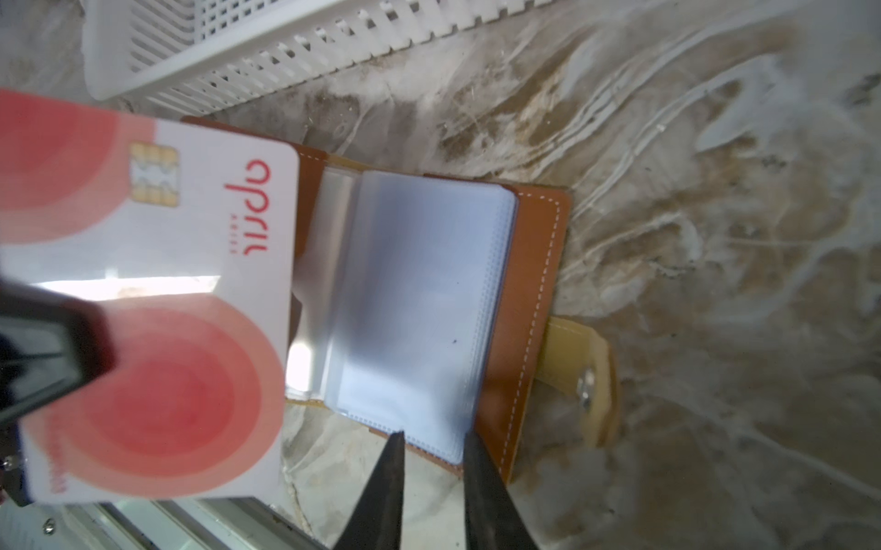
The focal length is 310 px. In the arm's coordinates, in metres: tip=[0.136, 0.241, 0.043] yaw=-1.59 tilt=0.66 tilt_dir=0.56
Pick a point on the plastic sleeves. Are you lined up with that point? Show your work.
Plastic sleeves: pixel (419, 296)
Where the gripper would land if lowered straight down: (451, 423)
Gap right in the picture ≈ -0.012 m
Gap up in the picture ≈ 0.044 m
Picture right, in the arm's axes = (cos(yaw), sin(yaw)) = (cos(-1.59), sin(-1.59)) = (-0.019, -1.000)
Picture up, in the arm's axes = (-sin(yaw), cos(yaw)) = (1.000, -0.019)
Move = gap right × picture right + gap up × picture up = -0.012 × (-0.019, -1.000) + 0.044 × (1.000, -0.019) = (0.044, 0.011) m
New position = tip + move = (0.136, 0.241) + (0.044, 0.011) = (0.180, 0.252) m
Distance to move = √(0.044² + 0.011²) = 0.045 m
Lined up (within 0.02 m)? 0.045 ≥ 0.02, so no
